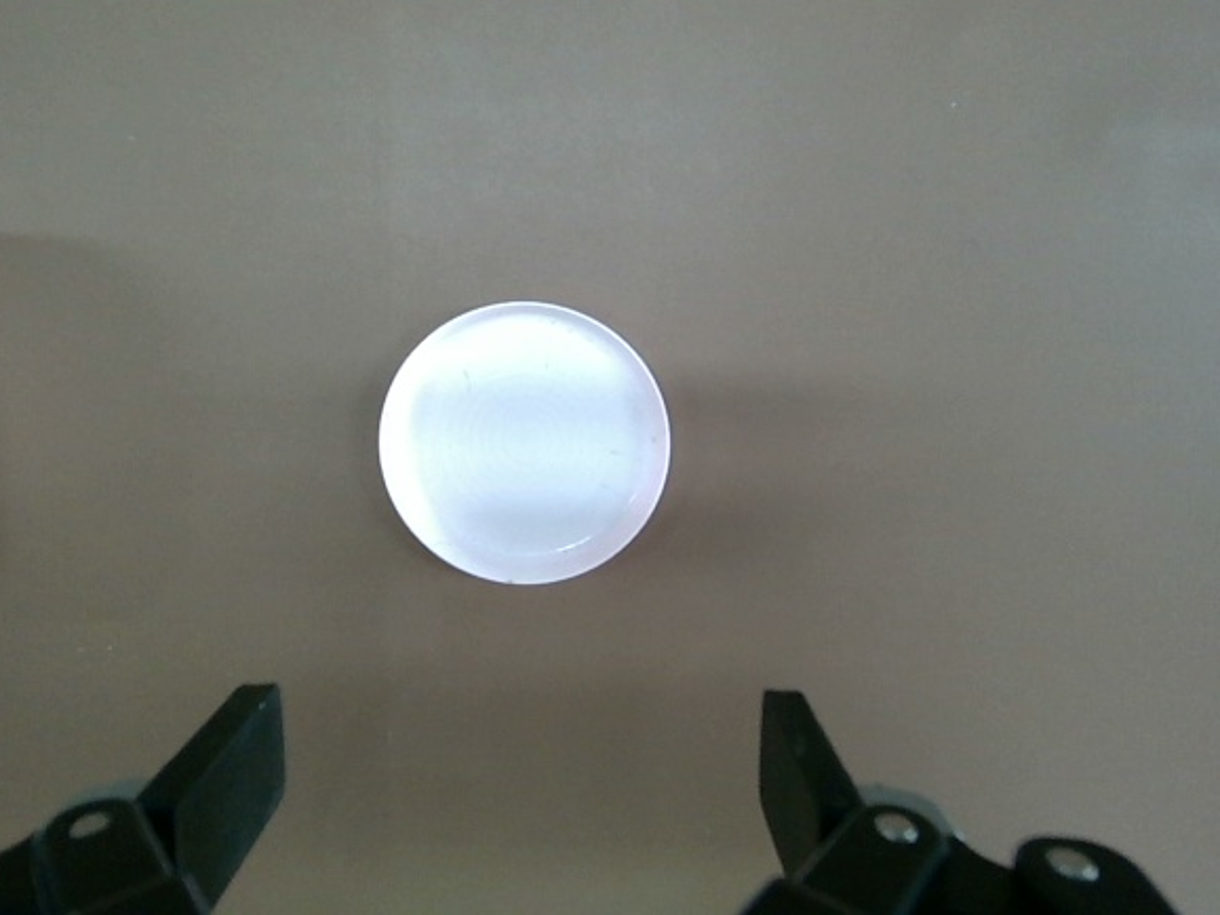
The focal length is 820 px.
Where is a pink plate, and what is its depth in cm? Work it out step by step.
Pixel: (523, 441)
Opposite edges: (423, 341), (627, 545)
Size in pixels = sqrt((627 - 423)**2 + (545 - 341)**2) = 288 px
True size ~ 18.7 cm
Distance = focal length * true size / size in pixels = 820 * 18.7 / 288 = 53.2 cm
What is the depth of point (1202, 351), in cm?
53.9
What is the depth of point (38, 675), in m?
0.565
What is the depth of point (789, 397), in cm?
53.9
